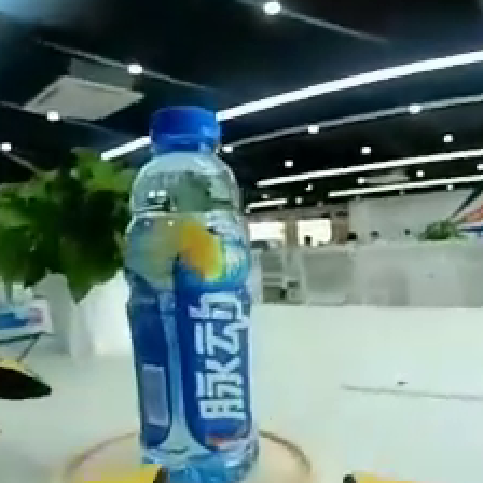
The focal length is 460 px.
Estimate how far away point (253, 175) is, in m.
5.149
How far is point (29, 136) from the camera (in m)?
4.749
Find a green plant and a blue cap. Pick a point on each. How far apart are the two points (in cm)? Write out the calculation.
Green plant: pixel (39, 227), depth ~ 58.3 cm
Blue cap: pixel (180, 126), depth ~ 23.6 cm
Difference across the image ~ 26.3 cm
Depth difference = 58.3 - 23.6 = 34.7 cm
Straight-line distance = sqrt(difference across the image**2 + depth difference**2) = sqrt(26.3**2 + 34.7**2) = 43.5 cm
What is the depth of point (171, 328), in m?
0.222
